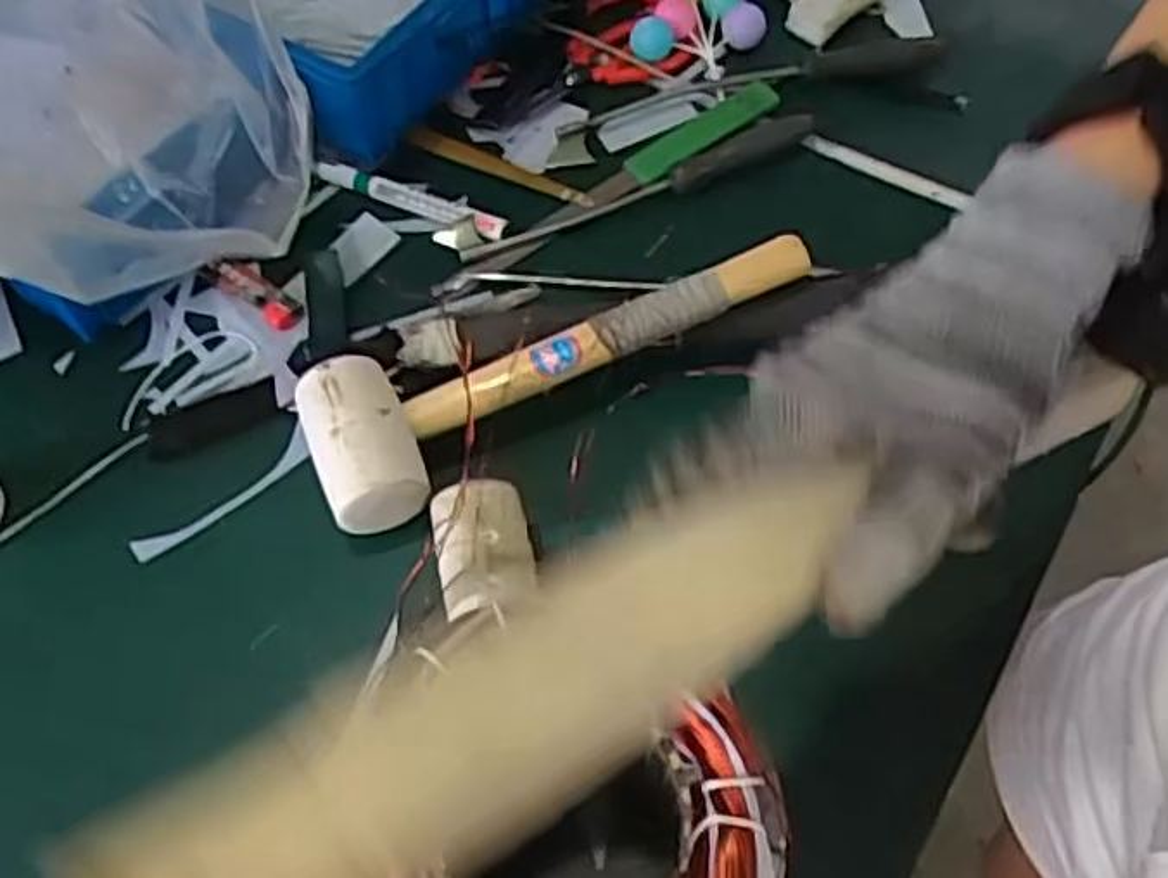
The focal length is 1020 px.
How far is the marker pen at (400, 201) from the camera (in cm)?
66.5
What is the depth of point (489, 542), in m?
0.50
